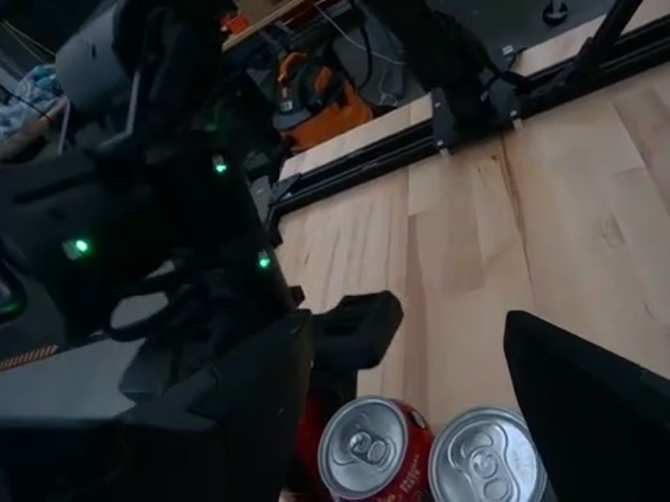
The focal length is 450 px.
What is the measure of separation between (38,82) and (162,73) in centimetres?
408.5

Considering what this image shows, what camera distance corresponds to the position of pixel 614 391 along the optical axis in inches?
2.52

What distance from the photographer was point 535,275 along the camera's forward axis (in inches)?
17.08

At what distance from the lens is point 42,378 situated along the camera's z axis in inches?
112.05

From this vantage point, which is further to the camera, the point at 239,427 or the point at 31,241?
the point at 31,241

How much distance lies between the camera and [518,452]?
0.188 m

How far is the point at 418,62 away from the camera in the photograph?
557 millimetres

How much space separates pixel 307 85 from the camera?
220.3cm

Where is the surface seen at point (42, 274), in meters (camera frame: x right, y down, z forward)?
(-0.109, 0.009, 0.177)

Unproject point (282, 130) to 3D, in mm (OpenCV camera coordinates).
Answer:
(-262, -613, 2327)

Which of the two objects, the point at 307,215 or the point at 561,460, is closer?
the point at 561,460

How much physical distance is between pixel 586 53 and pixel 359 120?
1811mm

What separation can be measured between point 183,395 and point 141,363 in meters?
0.174

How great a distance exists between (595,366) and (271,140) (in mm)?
3001

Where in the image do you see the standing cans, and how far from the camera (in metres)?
[376, 446], 0.230 metres

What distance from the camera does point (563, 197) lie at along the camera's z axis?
1.560ft

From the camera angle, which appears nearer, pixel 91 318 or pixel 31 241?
pixel 31 241

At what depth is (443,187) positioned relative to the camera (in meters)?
0.602
